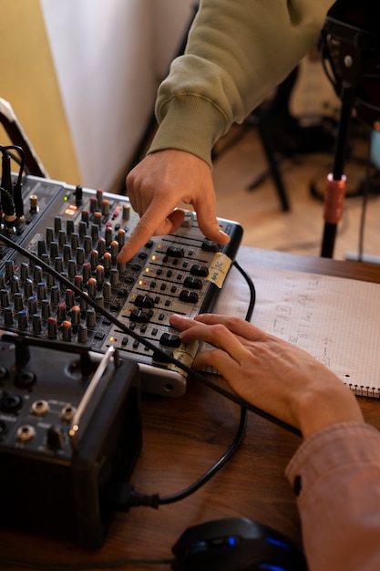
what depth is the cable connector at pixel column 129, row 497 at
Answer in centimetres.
81.6 centimetres

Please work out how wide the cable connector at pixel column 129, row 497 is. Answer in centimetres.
2.3 centimetres

